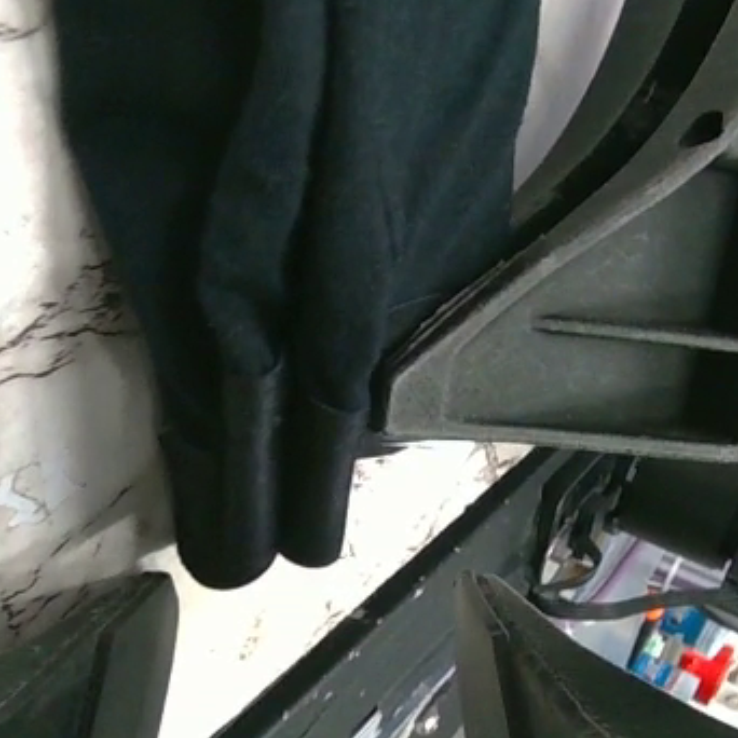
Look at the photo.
[request] Is the arm lined up on the black cloth at (290, 128), give or take 2 inches? Answer in JSON.
[reply] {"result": false}
[request] how much further forward from the gripper tips to the black cloth at (290, 128)
Measure in inches. Answer in JSON.
[reply] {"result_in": 0.3}
